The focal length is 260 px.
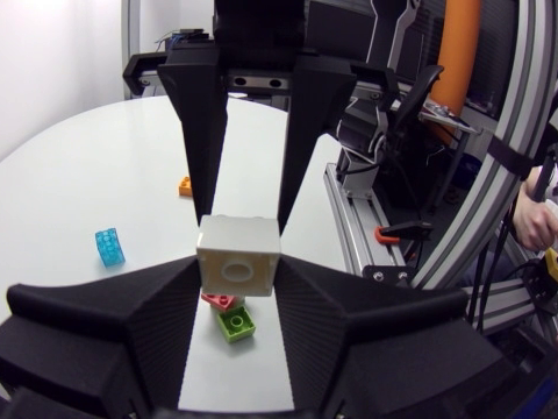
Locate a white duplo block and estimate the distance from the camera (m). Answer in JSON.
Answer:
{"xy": [238, 258], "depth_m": 0.098}

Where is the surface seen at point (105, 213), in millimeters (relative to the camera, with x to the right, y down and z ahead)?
(-289, 11, 374)

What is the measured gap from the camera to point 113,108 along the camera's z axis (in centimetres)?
74.8

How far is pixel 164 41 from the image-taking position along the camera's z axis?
125.9cm

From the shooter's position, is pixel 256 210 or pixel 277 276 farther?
pixel 256 210

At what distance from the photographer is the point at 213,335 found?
268 millimetres

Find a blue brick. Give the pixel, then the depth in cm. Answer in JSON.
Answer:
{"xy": [109, 246], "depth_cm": 28.8}

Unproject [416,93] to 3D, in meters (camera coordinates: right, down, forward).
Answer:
(0.608, -0.467, 0.938)

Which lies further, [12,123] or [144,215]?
[12,123]

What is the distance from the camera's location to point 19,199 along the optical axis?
0.341 metres

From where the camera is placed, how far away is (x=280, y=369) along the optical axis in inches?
9.85

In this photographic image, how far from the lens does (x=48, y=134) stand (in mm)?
559

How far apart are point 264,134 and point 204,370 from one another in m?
0.597

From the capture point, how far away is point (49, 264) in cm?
26.9

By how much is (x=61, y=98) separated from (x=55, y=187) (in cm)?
55.5

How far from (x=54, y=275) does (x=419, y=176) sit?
75.22 inches

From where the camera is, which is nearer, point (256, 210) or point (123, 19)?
point (256, 210)

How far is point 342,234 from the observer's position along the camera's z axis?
415 mm

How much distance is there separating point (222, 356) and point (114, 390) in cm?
26.0
